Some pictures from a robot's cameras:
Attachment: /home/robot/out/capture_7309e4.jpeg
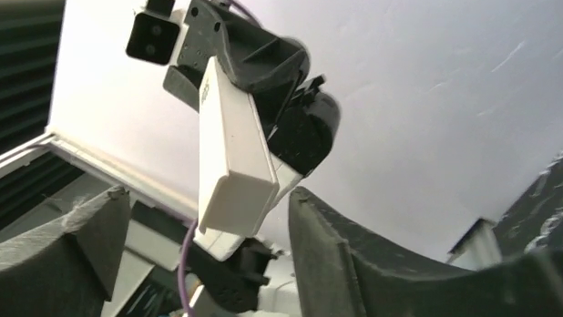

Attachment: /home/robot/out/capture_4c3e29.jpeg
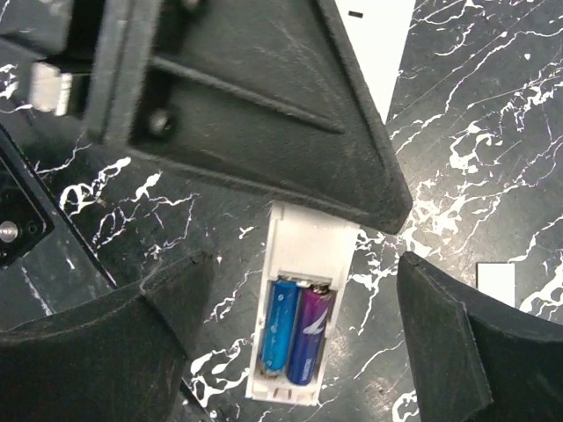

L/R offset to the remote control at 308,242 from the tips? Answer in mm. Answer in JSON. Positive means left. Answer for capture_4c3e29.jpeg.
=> {"left_mm": -4}
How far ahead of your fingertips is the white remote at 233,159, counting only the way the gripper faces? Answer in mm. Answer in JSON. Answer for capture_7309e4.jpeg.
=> {"estimate_mm": 14}
